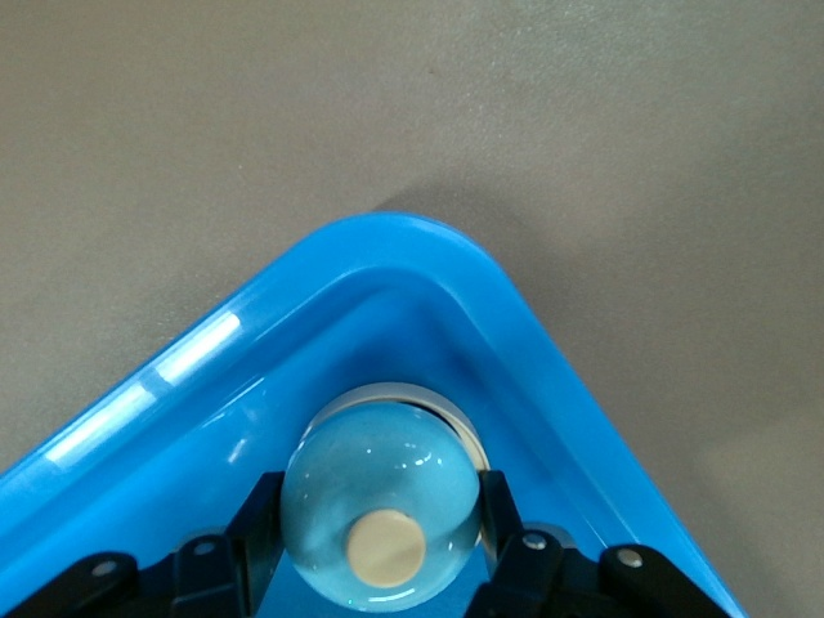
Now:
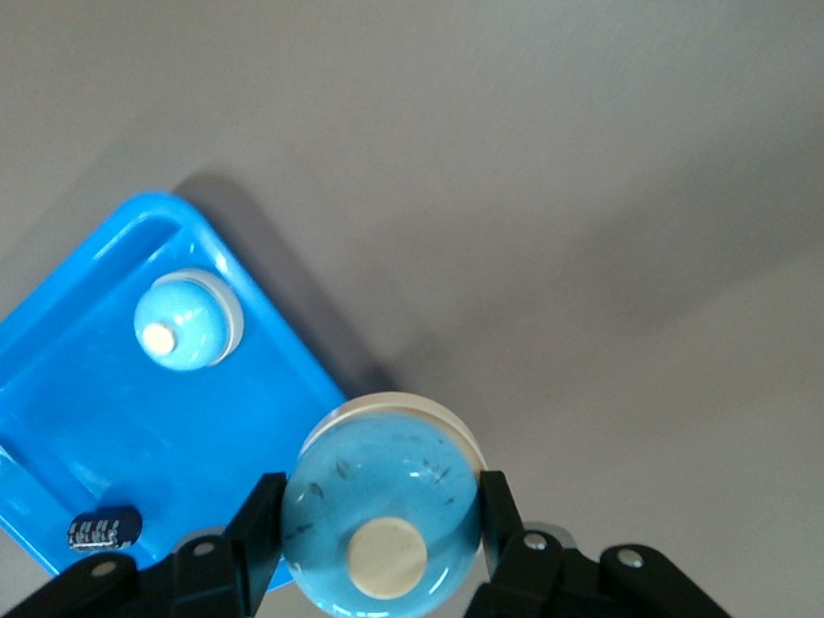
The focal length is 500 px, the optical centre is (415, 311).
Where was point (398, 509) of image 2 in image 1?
moved
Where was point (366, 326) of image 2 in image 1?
[736, 475]
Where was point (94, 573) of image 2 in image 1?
on the gripper
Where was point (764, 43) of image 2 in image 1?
out of view
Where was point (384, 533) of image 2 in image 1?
moved
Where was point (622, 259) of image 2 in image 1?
out of view
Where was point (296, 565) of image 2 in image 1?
moved
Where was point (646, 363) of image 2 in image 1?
out of view
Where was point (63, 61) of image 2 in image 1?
out of view
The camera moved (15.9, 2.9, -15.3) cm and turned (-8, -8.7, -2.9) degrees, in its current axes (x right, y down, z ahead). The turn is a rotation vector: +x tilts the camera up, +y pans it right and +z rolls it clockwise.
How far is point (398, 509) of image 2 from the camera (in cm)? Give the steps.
Match in image 1: it moved, so can't triangulate
Estimated depth ~ 12.7 cm
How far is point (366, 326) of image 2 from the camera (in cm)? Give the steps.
Match in image 1: (736, 475)
Lens distortion: small
With the camera's turn undone = (736, 475) rotated by (8, 8.7, 2.9) degrees = (831, 434)
Shift in x = 831 - 366 = 465 px
Pixels from centre = 831 - 415 = 416 px
Depth = (focal length * move right - pixels from centre * move ahead) / shift = (500 * 15.9 - 416 * (-15.3)) / 465 = (7950 - (-6364.8)) / 465 = 14314.8 / 465 = 30.8 cm
